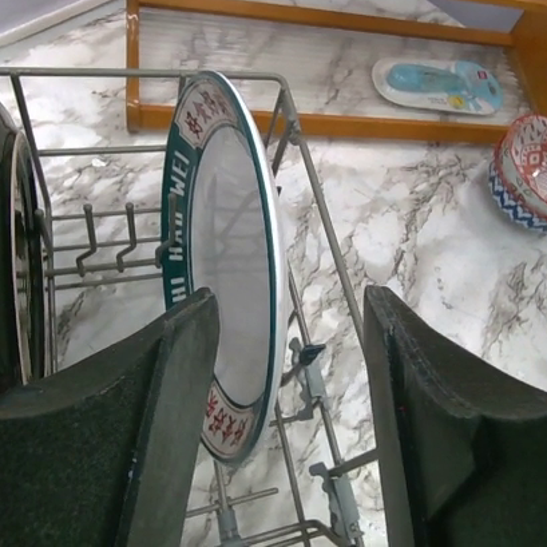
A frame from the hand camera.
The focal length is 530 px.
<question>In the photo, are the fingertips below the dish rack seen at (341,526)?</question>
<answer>No.</answer>
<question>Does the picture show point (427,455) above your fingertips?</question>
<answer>No.</answer>
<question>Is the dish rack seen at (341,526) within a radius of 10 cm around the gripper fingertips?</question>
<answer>No.</answer>
